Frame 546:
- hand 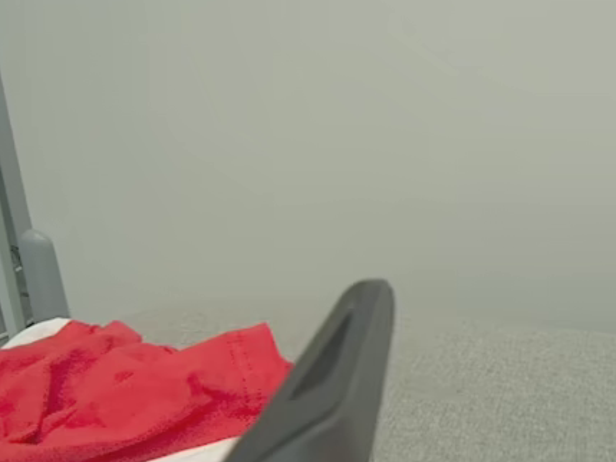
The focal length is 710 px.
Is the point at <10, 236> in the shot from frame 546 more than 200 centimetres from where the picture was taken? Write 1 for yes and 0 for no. 0
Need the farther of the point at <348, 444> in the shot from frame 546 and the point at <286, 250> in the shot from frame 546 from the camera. The point at <286, 250> in the shot from frame 546
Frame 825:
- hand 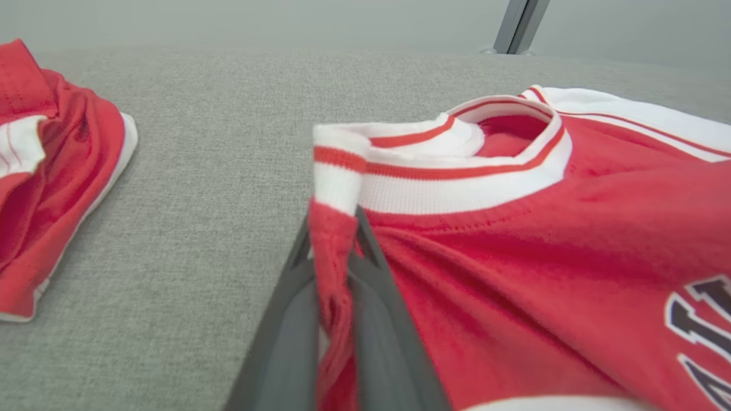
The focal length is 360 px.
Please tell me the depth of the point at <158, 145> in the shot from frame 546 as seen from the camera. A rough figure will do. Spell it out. Eighty-five centimetres
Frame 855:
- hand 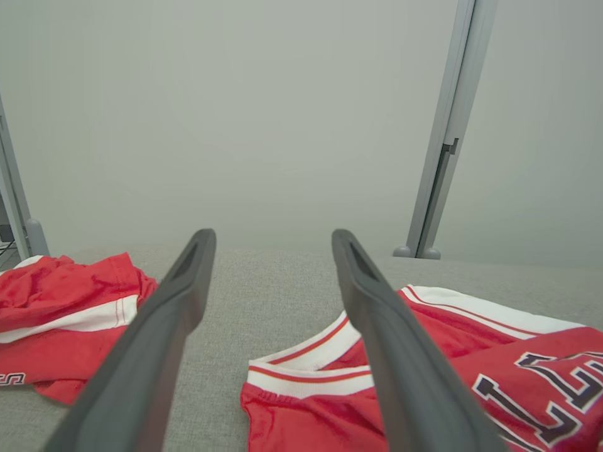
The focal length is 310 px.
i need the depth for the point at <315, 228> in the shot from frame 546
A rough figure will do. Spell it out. Eighty-one centimetres
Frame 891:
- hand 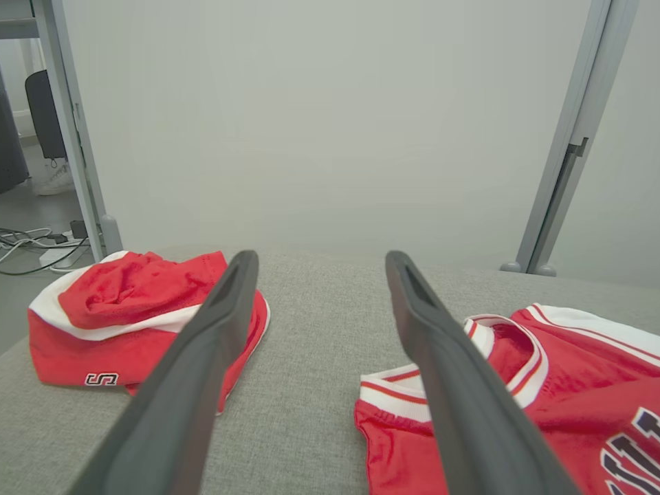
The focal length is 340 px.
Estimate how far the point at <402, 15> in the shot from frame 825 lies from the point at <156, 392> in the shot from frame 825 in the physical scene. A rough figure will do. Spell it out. Fifty-nine centimetres
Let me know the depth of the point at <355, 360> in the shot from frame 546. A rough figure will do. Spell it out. Nine centimetres
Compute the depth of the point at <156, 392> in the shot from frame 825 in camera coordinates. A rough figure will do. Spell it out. Twelve centimetres
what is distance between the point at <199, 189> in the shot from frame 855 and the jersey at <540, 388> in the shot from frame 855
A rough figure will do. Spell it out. Sixty-eight centimetres
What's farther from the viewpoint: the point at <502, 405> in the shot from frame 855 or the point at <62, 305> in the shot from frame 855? The point at <62, 305> in the shot from frame 855
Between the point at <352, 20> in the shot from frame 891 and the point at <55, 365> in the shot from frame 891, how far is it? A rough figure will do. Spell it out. Sixty-three centimetres
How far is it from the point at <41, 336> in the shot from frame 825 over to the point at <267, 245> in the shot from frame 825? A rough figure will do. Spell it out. Nine centimetres
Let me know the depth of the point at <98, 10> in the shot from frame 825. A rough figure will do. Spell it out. Fifty-three centimetres
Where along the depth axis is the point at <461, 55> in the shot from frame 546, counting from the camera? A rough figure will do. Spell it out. Sixty-seven centimetres
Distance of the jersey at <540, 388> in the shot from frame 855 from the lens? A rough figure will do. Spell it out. Twenty centimetres
